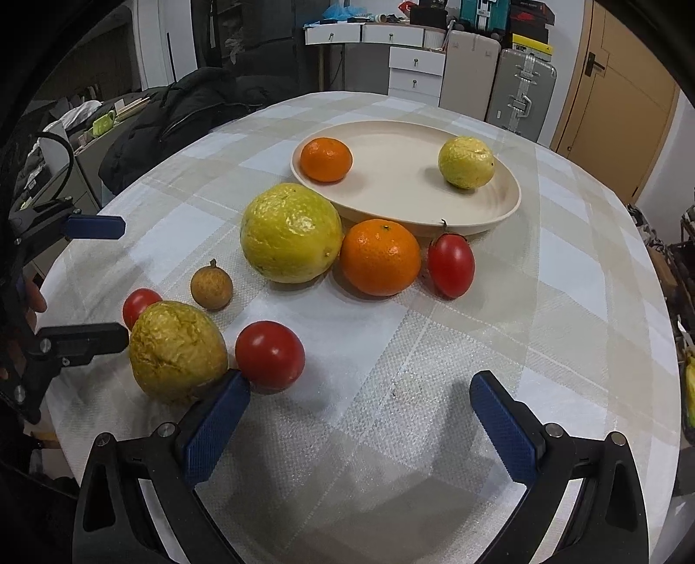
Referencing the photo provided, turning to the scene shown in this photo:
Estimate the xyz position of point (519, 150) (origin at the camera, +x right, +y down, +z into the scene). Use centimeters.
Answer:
(27.7, -26.1, 34.8)

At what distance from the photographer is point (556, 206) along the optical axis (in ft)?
0.81

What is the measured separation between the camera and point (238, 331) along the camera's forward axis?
14.6cm

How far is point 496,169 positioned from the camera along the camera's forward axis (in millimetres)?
234

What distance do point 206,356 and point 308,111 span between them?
472 mm

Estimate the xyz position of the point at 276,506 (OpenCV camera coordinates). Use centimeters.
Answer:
(-4.0, 9.7, 9.3)

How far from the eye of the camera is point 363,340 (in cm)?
14.5

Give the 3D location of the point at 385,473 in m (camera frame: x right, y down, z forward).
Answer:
(0.012, 0.081, 0.105)

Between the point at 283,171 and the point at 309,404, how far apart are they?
23.3 cm

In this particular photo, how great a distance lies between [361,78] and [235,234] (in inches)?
112.35

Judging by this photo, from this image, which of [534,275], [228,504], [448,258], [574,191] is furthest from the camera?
[574,191]

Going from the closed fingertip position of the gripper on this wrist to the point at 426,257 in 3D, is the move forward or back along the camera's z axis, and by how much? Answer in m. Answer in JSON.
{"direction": "forward", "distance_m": 0.050}

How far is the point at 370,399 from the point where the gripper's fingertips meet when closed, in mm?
14

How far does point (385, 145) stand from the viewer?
28.2cm

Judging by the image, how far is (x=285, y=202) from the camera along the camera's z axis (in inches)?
4.89

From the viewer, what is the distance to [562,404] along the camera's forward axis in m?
0.12

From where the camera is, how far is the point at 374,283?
0.14 m

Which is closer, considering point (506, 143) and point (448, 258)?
point (448, 258)

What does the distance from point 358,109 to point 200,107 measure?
524 millimetres

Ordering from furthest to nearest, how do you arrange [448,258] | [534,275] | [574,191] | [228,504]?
[574,191], [534,275], [448,258], [228,504]

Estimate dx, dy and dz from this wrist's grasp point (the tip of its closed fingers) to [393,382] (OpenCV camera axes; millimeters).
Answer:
(16, 6, 2)

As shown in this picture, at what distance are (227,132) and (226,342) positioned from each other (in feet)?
1.35

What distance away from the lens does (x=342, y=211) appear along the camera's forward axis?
172 millimetres

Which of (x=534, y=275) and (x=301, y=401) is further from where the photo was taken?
(x=534, y=275)

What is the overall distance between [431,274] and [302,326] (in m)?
0.08

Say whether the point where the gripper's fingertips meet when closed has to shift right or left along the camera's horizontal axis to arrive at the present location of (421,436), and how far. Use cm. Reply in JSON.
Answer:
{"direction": "right", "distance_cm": 2.9}

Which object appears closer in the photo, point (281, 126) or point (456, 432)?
point (456, 432)
